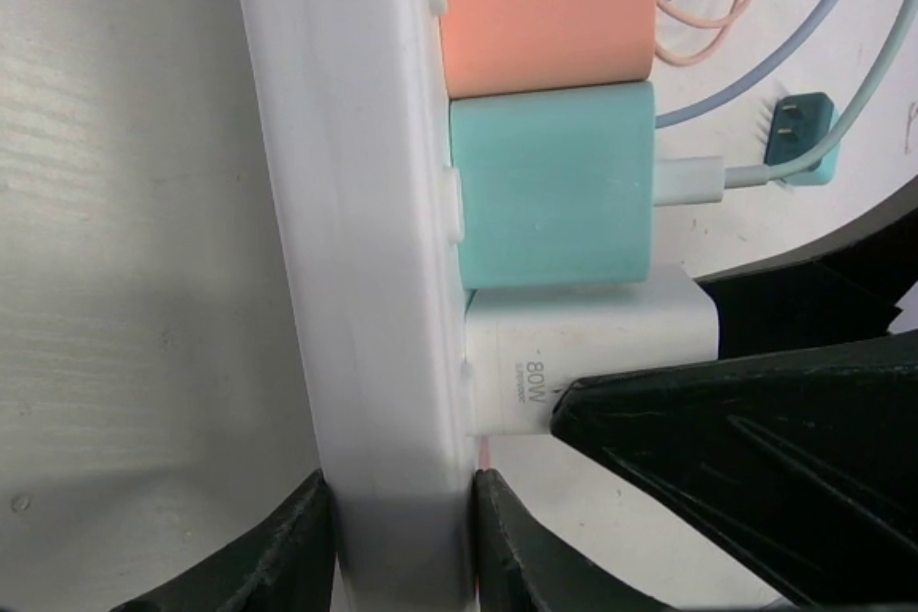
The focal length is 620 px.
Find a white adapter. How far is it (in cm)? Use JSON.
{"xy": [536, 340], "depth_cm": 13.5}
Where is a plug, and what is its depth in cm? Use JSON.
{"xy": [804, 118], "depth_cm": 34.3}
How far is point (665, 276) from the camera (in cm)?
15.0
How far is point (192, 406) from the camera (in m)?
0.15
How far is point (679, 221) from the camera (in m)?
0.30
